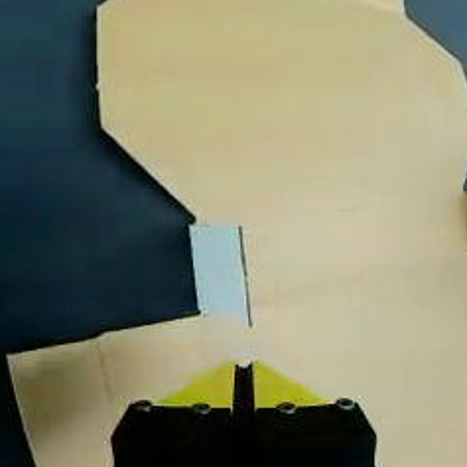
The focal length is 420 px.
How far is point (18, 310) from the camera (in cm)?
13.7
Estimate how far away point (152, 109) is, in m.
0.17
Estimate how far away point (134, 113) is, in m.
0.16
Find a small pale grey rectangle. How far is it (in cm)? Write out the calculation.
Pixel: (217, 272)
Endpoints: (215, 227), (223, 315)
Apparent size = √((223 - 215)² + (315 - 227)²) = 88 px
Actual size ≈ 3.7 cm
Depth = focal length · actual size / apparent size = 420 · 3.7 / 88 = 17.7 cm
